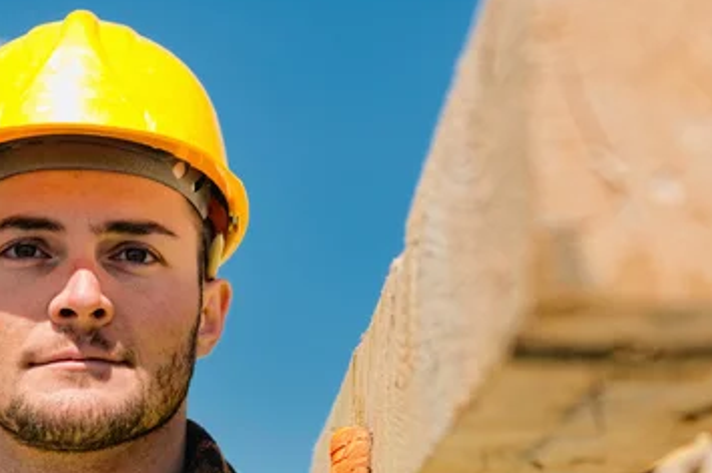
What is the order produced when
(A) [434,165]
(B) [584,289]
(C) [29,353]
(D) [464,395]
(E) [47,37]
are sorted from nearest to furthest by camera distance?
(B) [584,289], (D) [464,395], (A) [434,165], (C) [29,353], (E) [47,37]

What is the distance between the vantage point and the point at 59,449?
2137 millimetres

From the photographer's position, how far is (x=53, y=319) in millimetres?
2055

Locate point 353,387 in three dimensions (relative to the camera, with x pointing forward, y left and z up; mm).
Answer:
(2088, 4, -275)

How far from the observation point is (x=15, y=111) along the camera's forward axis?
2.22m

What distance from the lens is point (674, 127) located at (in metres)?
0.88

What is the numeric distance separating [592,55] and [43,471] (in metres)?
1.67

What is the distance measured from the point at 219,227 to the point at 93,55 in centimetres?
51

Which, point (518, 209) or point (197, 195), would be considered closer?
point (518, 209)

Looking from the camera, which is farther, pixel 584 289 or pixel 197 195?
pixel 197 195

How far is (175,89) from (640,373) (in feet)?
5.45

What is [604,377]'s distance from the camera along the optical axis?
966 mm

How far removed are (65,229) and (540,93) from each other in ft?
4.68

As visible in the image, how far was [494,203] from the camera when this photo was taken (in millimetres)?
973

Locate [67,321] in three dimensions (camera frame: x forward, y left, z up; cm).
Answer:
(205, 52, -15)

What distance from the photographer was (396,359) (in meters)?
1.53

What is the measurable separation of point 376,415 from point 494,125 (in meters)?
0.86

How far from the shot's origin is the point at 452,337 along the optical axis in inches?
44.9

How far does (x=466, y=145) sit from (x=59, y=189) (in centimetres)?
125

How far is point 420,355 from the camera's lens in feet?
4.37

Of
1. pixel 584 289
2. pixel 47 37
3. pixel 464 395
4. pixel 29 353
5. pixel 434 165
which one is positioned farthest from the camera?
pixel 47 37

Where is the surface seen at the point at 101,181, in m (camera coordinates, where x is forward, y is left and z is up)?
(2.17, 0.49, 0.11)

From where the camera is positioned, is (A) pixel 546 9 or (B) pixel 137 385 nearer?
(A) pixel 546 9
